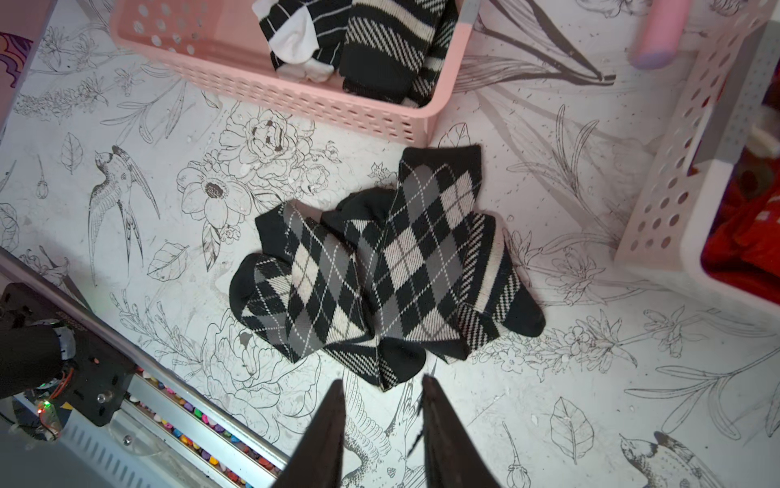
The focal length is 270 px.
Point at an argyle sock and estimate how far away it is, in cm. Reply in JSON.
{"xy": [391, 29], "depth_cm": 22.4}
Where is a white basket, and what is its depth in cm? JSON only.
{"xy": [667, 231], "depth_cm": 18.1}
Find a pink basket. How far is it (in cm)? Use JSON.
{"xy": [204, 38], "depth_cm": 29.8}
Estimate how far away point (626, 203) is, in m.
0.234
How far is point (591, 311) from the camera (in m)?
0.234
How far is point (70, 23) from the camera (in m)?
0.348
